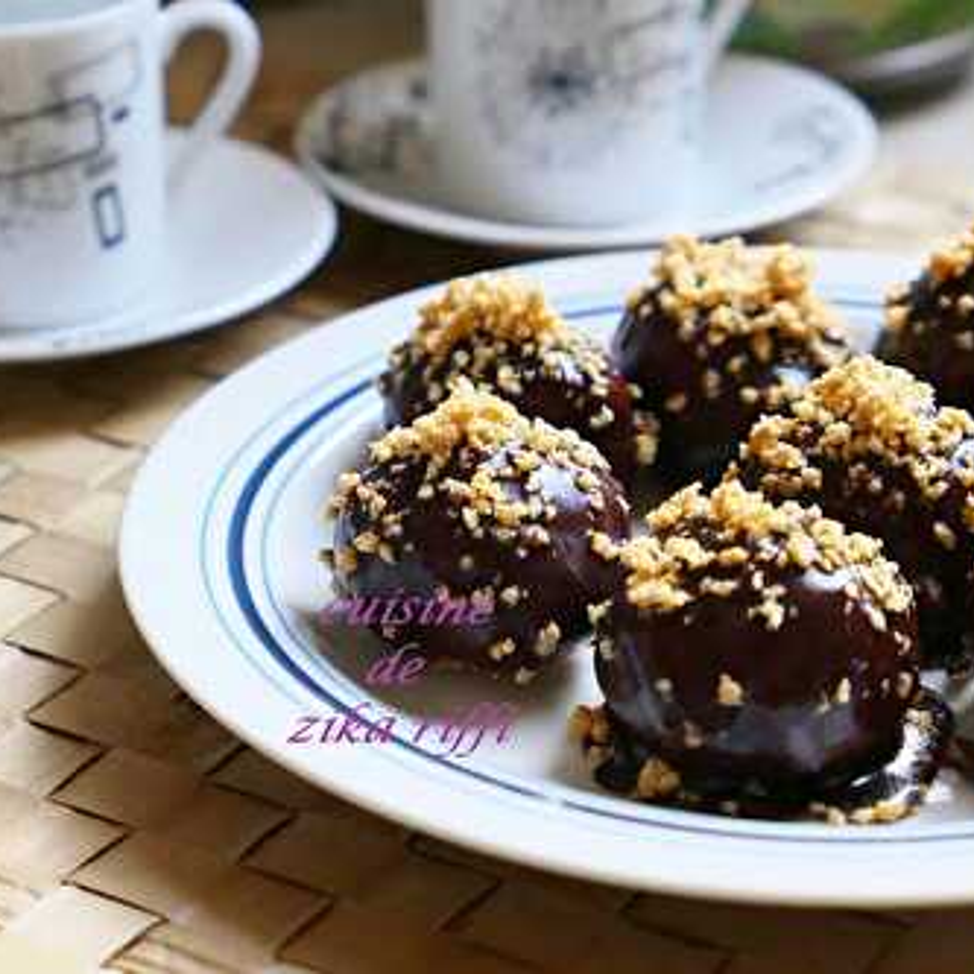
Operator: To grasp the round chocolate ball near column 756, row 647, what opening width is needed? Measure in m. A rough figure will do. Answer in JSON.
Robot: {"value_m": 0.04}
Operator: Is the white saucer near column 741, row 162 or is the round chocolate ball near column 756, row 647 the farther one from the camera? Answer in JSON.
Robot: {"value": "white saucer"}
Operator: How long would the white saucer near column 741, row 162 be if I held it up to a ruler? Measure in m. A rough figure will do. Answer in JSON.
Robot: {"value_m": 0.11}
